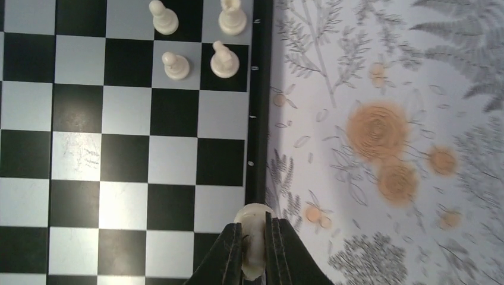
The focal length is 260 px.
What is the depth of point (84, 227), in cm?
16.8
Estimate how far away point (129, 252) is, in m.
0.169
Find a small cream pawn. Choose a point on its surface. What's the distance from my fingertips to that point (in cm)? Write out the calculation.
Where the fingertips would meet: pixel (258, 235), depth ≈ 9.5 cm
Small cream pawn: pixel (175, 62), depth ≈ 15.2 cm
Ahead = object depth - fingertip depth = 15.2 - 9.5 = 5.7 cm
Right of the fingertips ≈ -4.8 cm
Down from the fingertips ≈ -8.3 cm
Straight-line distance = √(ahead² + right² + down²) = √(5.7² + (-4.8)² + (-8.3)²) = 11.2 cm
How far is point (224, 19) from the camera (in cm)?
16.3
